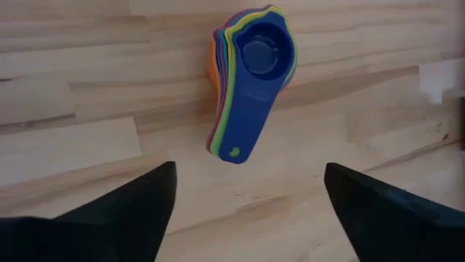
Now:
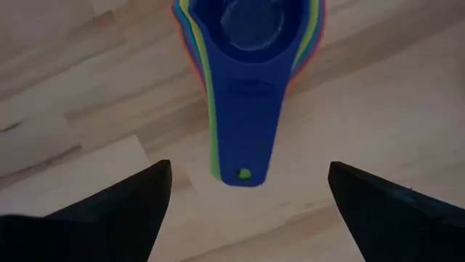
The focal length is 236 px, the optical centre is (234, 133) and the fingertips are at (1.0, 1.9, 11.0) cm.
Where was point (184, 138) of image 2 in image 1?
[174, 128]
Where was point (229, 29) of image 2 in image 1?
[246, 56]
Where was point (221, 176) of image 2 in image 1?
[218, 151]
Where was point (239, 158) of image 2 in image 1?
[236, 140]
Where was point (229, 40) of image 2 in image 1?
[246, 63]
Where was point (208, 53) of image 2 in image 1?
[236, 66]
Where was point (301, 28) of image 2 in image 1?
[288, 67]
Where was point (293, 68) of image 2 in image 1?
[280, 89]
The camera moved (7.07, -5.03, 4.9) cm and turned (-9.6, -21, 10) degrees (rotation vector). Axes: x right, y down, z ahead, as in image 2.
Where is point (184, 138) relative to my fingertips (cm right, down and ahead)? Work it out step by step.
Same point in image 1: (174, 128)
Lens distortion: small
Without the rotation = (174, 128) rotated by (9.6, 21, -10) degrees = (258, 91)
Parallax in x = 258 - 184 = 74 px
Pixels from centre = 258 - 234 = 24 px
Depth = (focal length · move right - pixels from centre · move ahead) / parallax = (236 · 7.07 - 24 · 4.9) / 74 = (1668.52 - 117.6) / 74 = 1550.92 / 74 = 21.0 cm
Right of the camera = (x - centre x) · depth / focal length = (184 - 234) · 21.0 / 236 = -4.4 cm
Down from the camera = (y - centre y) · depth / focal length = (138 - 133) · 21.0 / 236 = 0.4 cm
From the fingertips = (right, down, depth) - fingertips = (-4.4, 0.4, 21.0) - (1.0, 1.9, 11.0) = (-5.4, -1.5, 10.0) cm
If I closed now, would that point be between the fingertips? no
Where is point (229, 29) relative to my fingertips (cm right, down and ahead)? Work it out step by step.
Same point in image 1: (246, 56)
Lens distortion: small
Without the rotation = (246, 56) rotated by (9.6, 21, -10) degrees = (323, -9)
Parallax in x = 323 - 229 = 94 px
Pixels from centre = 323 - 234 = 89 px
Depth = (focal length · move right - pixels from centre · move ahead) / parallax = (236 · 7.07 - 89 · 4.9) / 94 = (1668.52 - 436.1) / 94 = 1232.42 / 94 = 13.1 cm
Right of the camera = (x - centre x) · depth / focal length = (229 - 234) · 13.1 / 236 = -0.3 cm
Down from the camera = (y - centre y) · depth / focal length = (29 - 133) · 13.1 / 236 = -5.8 cm
From the fingertips = (right, down, depth) - fingertips = (-0.3, -5.8, 13.1) - (1.0, 1.9, 11.0) = (-1.3, -7.7, 2.1) cm
If I closed now, would that point be between the fingertips? no
